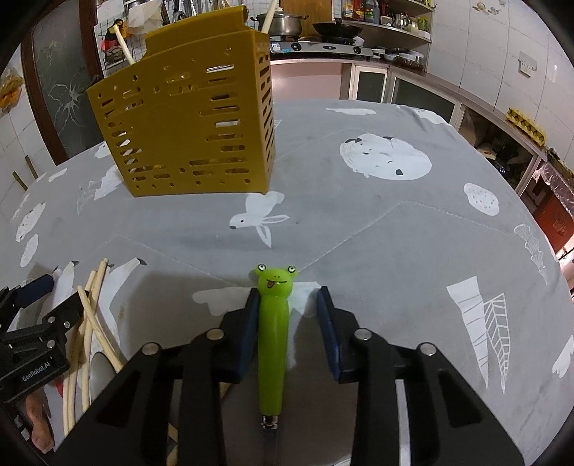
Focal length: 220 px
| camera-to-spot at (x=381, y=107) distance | 31.3cm |
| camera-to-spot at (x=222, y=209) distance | 17.0cm |
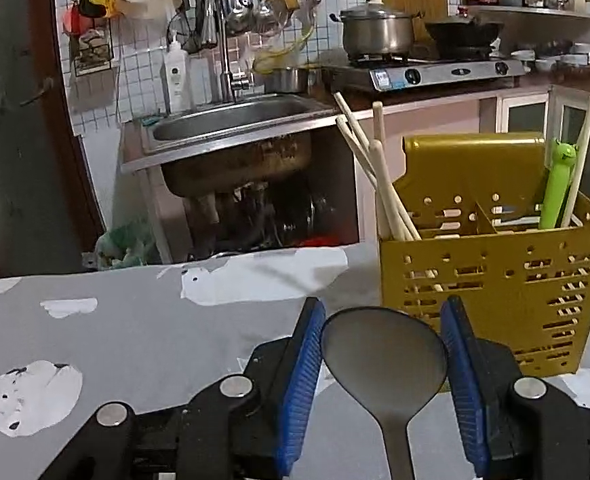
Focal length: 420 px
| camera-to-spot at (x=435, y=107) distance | 122.1cm |
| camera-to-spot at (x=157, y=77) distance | 135.5cm |
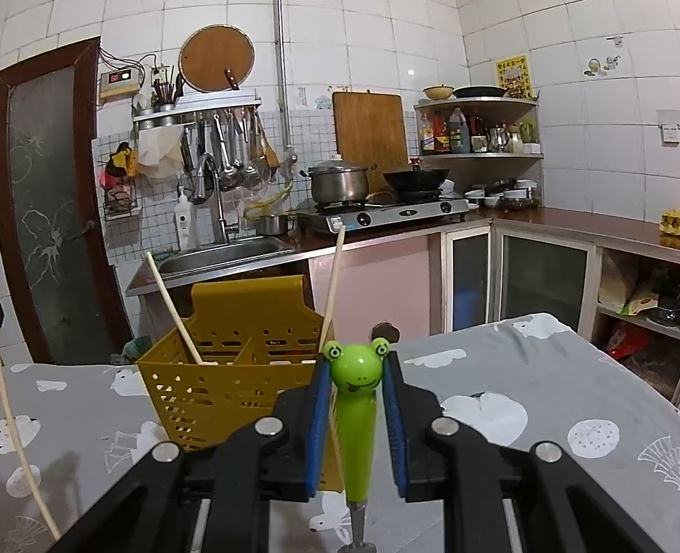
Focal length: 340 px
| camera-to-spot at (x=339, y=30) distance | 152.8cm |
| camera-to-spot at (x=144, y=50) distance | 114.7cm |
